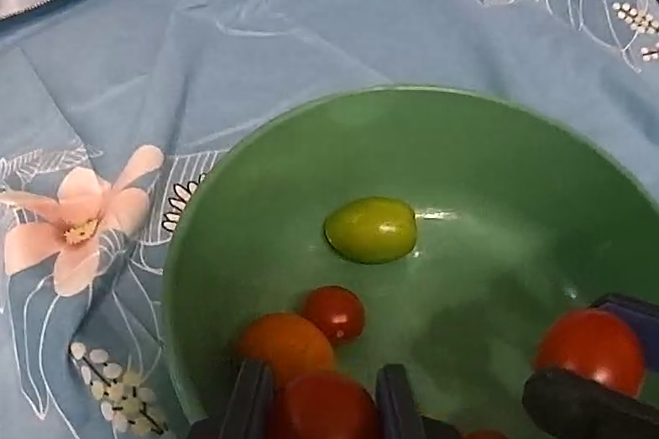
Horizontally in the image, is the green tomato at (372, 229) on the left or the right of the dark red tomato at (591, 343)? left
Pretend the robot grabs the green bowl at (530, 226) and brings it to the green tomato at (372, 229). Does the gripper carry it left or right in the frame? left
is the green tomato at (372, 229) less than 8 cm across yep
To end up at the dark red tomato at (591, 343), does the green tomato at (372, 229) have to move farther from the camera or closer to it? closer
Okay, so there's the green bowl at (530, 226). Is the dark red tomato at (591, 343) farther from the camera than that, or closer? closer
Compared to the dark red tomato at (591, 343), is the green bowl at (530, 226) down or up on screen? up
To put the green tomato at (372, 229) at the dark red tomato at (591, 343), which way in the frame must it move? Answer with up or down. down
